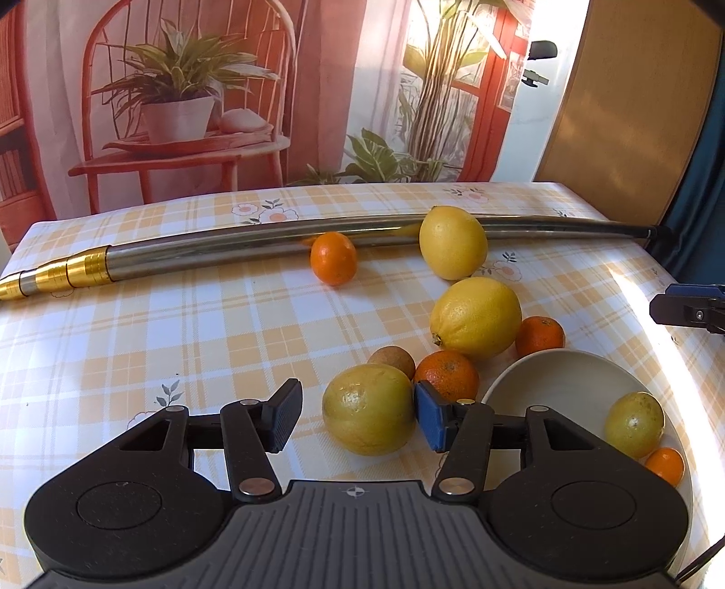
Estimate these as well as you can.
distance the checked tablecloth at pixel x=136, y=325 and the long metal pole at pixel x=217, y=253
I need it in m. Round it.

~0.08 m.

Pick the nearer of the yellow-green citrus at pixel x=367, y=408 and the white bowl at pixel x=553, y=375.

The yellow-green citrus.

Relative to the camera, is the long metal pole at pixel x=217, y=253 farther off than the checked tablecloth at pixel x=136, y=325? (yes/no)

Yes.

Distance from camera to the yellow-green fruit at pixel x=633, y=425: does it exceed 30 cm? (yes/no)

No.

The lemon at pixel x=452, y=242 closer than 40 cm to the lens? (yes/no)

Yes.

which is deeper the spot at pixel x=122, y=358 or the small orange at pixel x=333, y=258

The small orange at pixel x=333, y=258.

